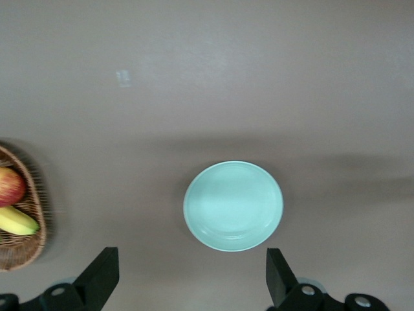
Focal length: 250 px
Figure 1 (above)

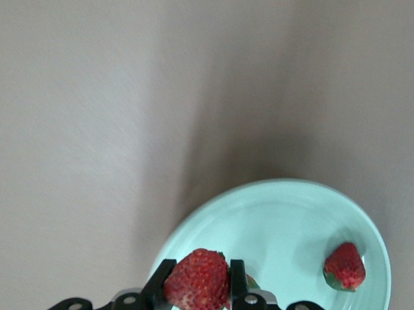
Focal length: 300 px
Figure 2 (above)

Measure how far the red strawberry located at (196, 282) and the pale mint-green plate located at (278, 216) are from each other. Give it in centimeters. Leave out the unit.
11.6

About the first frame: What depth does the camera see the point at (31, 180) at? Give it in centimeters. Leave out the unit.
47.4

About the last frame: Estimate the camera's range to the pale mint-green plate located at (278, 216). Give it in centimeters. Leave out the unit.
23.8

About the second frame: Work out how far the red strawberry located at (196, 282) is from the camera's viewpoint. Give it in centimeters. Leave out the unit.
14.1

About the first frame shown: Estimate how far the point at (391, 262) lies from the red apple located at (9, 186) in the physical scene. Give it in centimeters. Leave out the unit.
81.3

